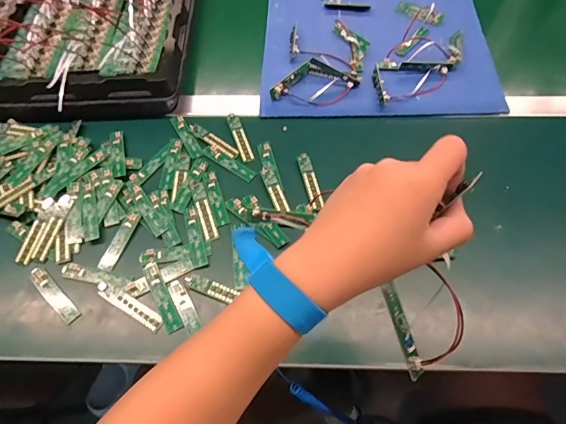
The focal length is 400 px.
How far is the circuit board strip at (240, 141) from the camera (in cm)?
56.6
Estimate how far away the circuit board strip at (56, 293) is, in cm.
46.0
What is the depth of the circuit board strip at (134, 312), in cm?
45.0
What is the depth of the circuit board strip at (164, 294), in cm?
45.3
